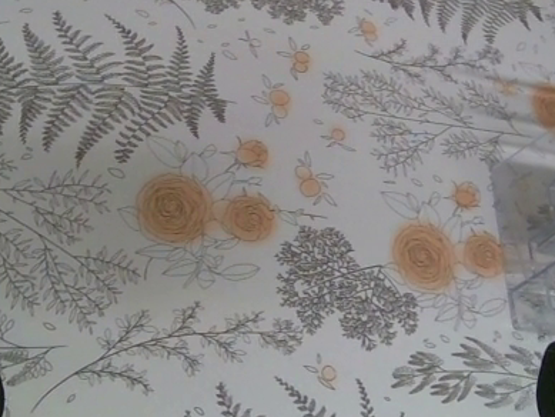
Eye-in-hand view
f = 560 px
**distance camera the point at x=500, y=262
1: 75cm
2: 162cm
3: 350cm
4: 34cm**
4

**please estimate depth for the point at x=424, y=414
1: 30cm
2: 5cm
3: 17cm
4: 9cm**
1

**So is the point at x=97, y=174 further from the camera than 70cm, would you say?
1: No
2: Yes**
1

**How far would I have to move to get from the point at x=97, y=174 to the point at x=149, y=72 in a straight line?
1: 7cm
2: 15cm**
1

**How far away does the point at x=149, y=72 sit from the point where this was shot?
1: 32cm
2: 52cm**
1

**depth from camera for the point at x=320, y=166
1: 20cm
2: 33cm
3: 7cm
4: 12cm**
2

